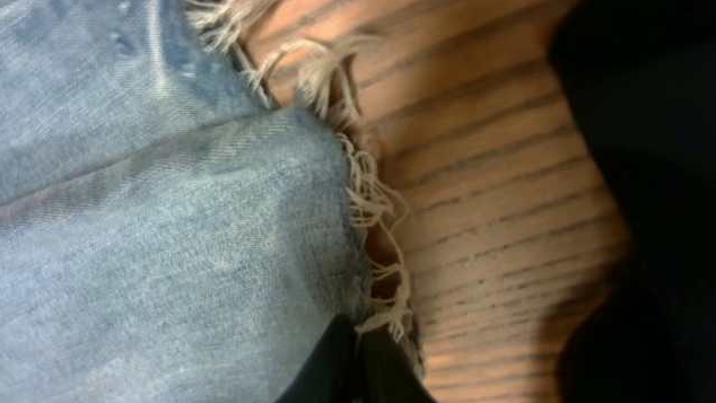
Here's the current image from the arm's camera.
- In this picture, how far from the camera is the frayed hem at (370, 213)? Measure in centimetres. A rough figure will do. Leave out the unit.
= 11
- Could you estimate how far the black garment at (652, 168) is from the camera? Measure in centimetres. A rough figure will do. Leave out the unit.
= 8
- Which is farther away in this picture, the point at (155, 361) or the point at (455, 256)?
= point at (155, 361)
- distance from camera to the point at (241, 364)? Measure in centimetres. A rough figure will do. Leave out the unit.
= 14
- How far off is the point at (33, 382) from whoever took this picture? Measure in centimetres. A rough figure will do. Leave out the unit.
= 16
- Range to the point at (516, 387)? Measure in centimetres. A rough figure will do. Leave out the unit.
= 14
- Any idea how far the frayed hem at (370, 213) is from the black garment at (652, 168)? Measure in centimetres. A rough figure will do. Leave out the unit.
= 7
